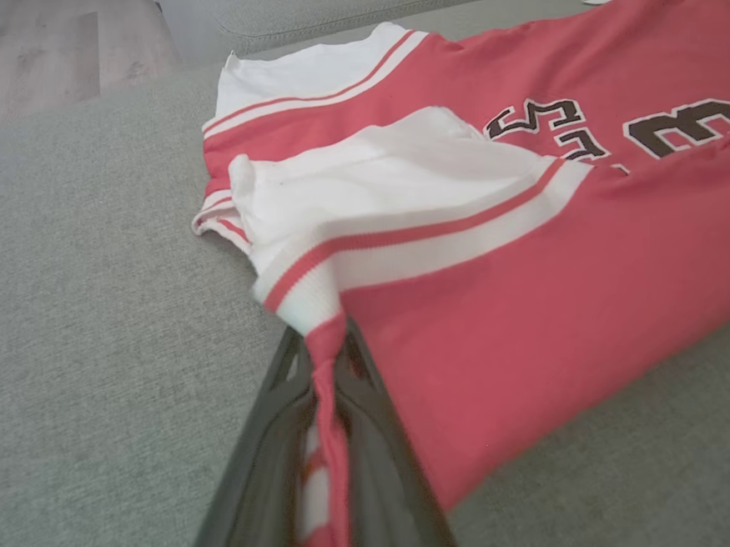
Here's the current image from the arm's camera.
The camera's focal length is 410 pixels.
the spot at (164,378) camera depth ... 13.7 cm
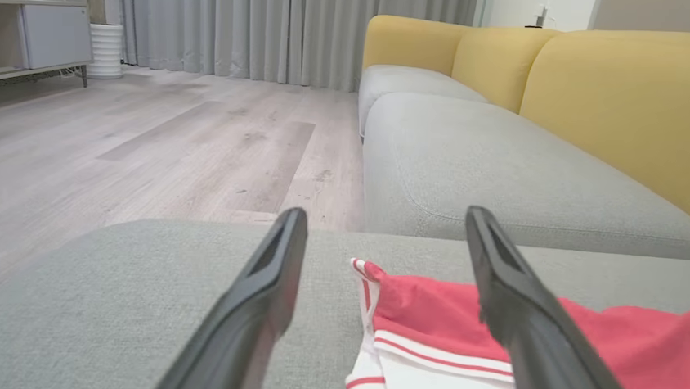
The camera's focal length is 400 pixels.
the spot at (609,6) camera depth ... 150.8 cm
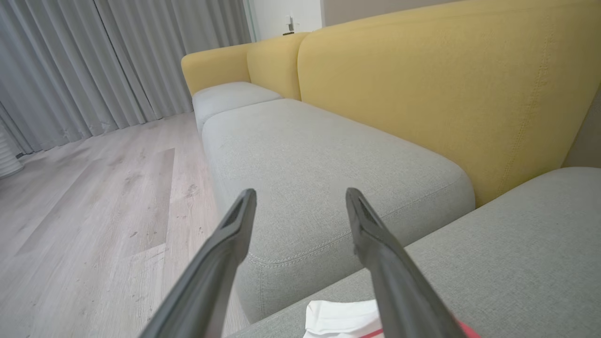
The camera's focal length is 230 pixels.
the spot at (253,111) camera depth ... 108.3 cm
